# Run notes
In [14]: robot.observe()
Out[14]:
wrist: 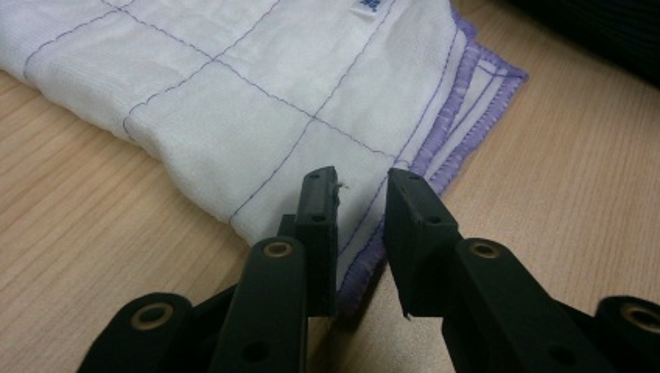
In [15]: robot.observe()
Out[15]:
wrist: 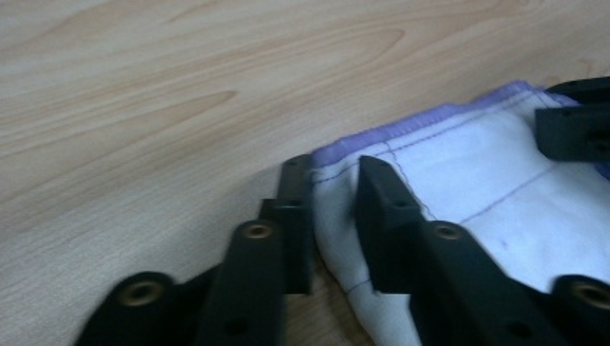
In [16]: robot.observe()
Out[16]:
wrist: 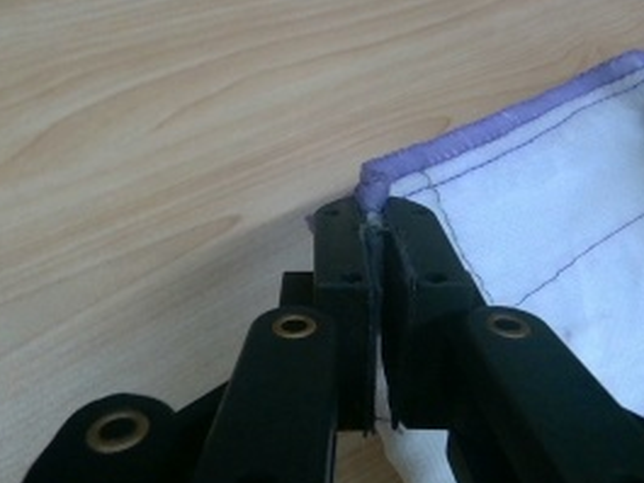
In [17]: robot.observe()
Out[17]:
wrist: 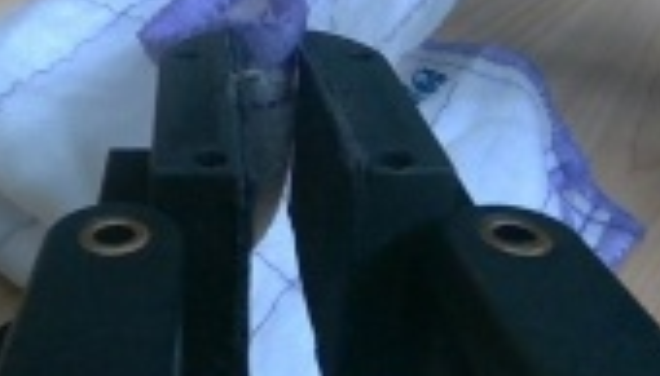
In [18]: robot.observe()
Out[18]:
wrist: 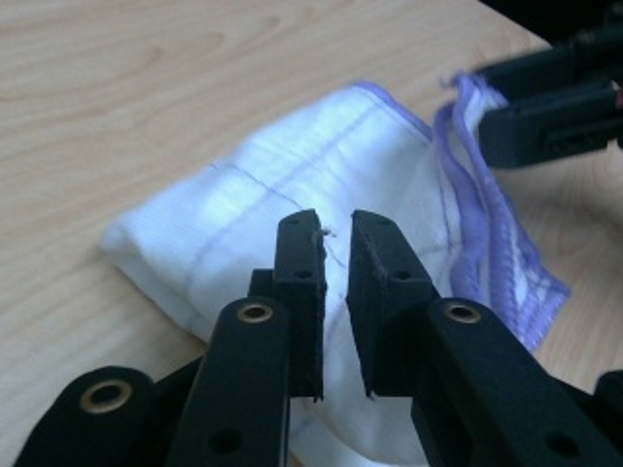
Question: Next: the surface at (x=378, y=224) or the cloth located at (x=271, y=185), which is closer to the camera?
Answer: surface at (x=378, y=224)

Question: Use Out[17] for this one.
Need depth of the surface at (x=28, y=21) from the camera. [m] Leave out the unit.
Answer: 0.159

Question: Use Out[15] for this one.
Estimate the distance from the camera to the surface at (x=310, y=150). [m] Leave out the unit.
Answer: 0.121

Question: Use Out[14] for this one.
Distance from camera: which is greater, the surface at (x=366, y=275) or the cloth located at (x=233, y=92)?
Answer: cloth located at (x=233, y=92)

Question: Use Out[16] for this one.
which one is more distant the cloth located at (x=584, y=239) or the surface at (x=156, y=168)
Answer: surface at (x=156, y=168)

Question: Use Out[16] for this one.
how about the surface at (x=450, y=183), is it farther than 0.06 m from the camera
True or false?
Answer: True.

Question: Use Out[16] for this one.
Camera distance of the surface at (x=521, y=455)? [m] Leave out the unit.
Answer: 0.056

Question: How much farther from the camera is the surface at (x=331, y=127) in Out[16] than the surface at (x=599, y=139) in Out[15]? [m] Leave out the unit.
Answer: 0.098

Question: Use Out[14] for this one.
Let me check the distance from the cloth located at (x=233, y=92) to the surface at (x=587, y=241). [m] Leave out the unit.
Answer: 0.139

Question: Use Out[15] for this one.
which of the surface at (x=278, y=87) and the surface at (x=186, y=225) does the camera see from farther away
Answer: surface at (x=278, y=87)

